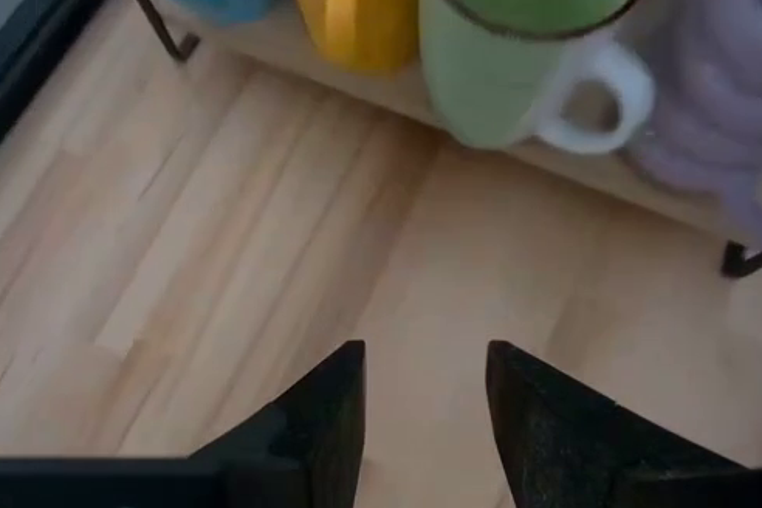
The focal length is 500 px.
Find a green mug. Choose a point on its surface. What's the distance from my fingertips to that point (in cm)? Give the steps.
Where the fingertips would meet: at (435, 370), depth ≈ 11.0 cm
Green mug: at (511, 53), depth ≈ 20.0 cm
Ahead = object depth - fingertip depth = 20.0 - 11.0 = 9.0 cm
Right of the fingertips ≈ 3.9 cm
Down from the fingertips ≈ -11.1 cm
Total distance = √(ahead² + right² + down²) = √(9.0² + 3.9² + (-11.1)²) = 14.8 cm
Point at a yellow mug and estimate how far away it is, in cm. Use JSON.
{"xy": [383, 39], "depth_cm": 26.2}
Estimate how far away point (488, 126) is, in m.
0.255
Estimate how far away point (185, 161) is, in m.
0.336
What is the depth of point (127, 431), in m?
0.289
